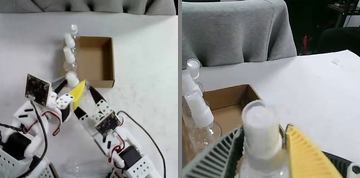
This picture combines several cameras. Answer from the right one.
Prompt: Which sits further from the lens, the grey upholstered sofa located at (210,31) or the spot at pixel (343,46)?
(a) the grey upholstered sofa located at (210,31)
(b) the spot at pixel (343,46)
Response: (b)

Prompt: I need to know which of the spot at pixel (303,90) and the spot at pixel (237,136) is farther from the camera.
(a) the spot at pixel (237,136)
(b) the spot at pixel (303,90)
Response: (b)

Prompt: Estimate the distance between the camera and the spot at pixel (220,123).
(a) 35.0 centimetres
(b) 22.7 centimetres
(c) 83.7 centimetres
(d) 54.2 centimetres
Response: (a)

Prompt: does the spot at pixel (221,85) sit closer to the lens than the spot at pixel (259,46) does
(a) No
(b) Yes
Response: (b)

